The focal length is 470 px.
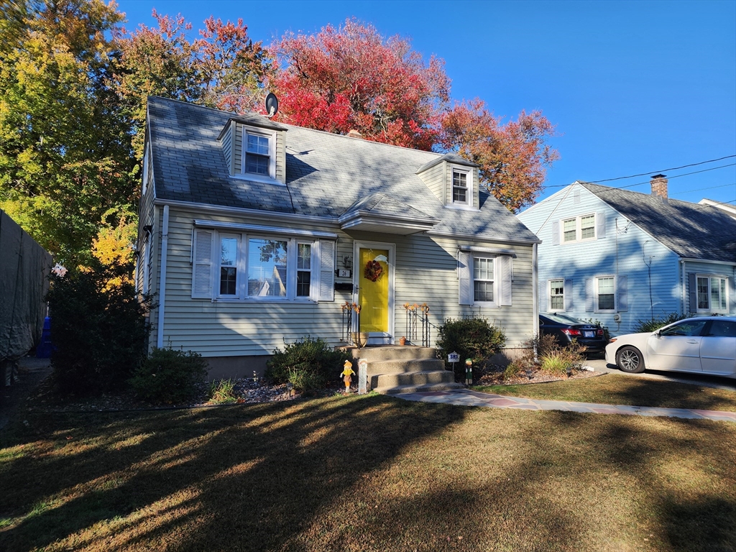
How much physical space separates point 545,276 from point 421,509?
779 inches

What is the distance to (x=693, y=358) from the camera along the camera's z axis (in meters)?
10.2

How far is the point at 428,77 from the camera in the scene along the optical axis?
24953mm

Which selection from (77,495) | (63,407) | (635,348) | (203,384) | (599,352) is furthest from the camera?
(599,352)

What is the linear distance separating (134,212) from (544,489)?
63.8 feet

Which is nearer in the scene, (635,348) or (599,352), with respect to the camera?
(635,348)

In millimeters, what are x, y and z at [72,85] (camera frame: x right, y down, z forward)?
(-11090, -7172, 17719)

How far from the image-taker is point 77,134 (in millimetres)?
17859

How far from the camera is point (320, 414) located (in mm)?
6785

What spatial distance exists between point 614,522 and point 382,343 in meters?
7.42

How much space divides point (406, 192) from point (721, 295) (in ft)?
45.7

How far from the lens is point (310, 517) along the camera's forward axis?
3.62m

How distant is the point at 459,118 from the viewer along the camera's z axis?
25.3 metres

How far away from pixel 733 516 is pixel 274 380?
7.02m

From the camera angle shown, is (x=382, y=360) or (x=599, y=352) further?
(x=599, y=352)

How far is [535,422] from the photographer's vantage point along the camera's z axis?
6512mm

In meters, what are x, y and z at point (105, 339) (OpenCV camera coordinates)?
(-4.41, 1.07, 7.91)

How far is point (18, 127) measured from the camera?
56.6ft

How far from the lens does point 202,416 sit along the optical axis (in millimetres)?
6641

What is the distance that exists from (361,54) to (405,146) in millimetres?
5010

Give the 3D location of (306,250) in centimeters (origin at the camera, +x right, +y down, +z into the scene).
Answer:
(-134, -56, 1029)

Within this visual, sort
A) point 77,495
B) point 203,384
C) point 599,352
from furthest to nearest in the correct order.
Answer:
1. point 599,352
2. point 203,384
3. point 77,495

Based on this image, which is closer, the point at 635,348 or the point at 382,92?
the point at 635,348
